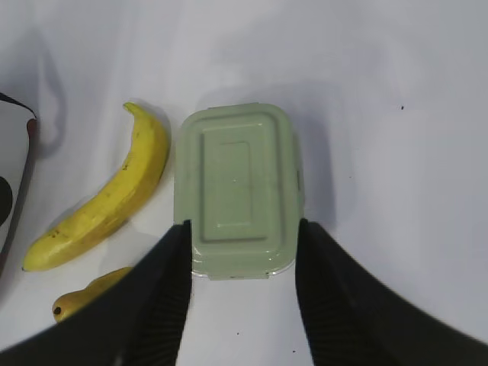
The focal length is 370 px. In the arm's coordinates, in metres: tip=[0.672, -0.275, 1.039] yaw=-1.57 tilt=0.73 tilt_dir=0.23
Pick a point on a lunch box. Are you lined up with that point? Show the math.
Lunch box: pixel (235, 187)
Spot straight below the gripper: (283, 264)
Gap right in the image ≈ -0.036 m
Gap up in the image ≈ 0.061 m
Image right, in the arm's axes = (cos(yaw), sin(yaw)) = (cos(-1.57), sin(-1.57)) = (0.001, -1.000)
Image up, in the arm's axes = (-sin(yaw), cos(yaw)) = (1.000, 0.001)
Move = gap right × image right + gap up × image up = -0.036 × (0.001, -1.000) + 0.061 × (1.000, 0.001) = (0.061, 0.036) m
Target = tip + move = (0.672, -0.275) + (0.061, 0.036) = (0.733, -0.239) m
Length of the move = √(0.061² + 0.036²) = 0.071 m
Lined up (within 0.02 m)? 0.071 ≥ 0.02, so no
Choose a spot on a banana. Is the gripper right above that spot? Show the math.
Banana: pixel (107, 206)
Spot straight below the gripper: (283, 264)
Gap right in the image ≈ -0.162 m
Gap up in the image ≈ 0.056 m
Image right, in the arm's axes = (cos(yaw), sin(yaw)) = (cos(-1.57), sin(-1.57)) = (0.001, -1.000)
Image up, in the arm's axes = (-sin(yaw), cos(yaw)) = (1.000, 0.001)
Move = gap right × image right + gap up × image up = -0.162 × (0.001, -1.000) + 0.056 × (1.000, 0.001) = (0.056, 0.162) m
Target = tip + move = (0.672, -0.275) + (0.056, 0.162) = (0.728, -0.113) m
Length of the move = √(0.056² + 0.162²) = 0.171 m
Lined up (within 0.02 m)? 0.171 ≥ 0.02, so no
